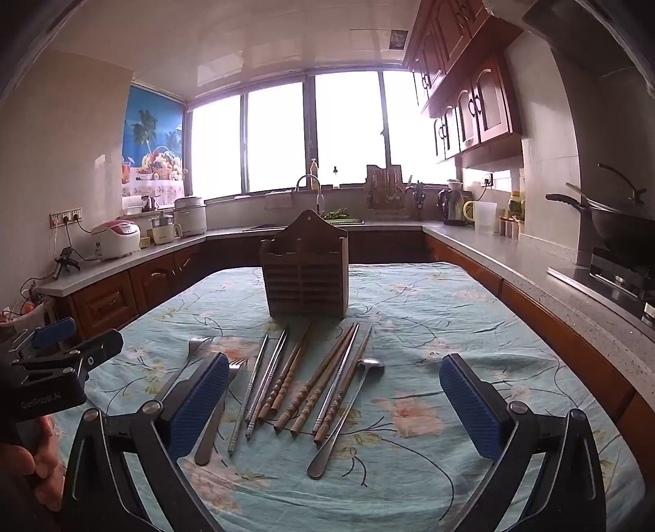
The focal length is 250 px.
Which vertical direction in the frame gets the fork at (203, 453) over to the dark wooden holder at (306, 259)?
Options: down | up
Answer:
up
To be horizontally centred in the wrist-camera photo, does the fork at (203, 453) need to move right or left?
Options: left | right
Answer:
right
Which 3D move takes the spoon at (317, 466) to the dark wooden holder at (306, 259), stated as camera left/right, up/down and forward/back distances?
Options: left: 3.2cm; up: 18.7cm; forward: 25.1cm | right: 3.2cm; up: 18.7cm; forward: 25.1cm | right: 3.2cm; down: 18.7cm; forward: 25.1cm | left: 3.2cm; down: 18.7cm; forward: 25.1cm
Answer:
left: 3.2cm; up: 18.7cm; forward: 25.1cm
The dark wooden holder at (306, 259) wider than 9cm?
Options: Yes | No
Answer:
Yes
